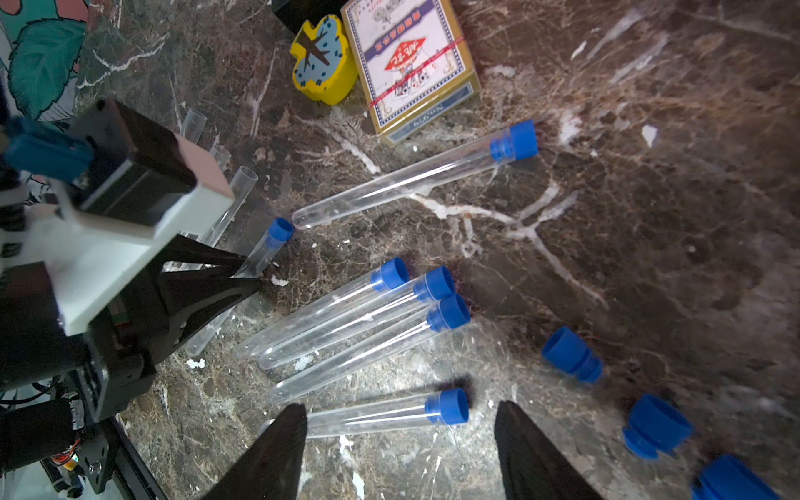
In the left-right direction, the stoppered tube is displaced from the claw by 1.9 centimetres left.
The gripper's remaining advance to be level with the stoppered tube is 5.3 centimetres.
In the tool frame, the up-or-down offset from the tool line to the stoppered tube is 7.6 centimetres down.
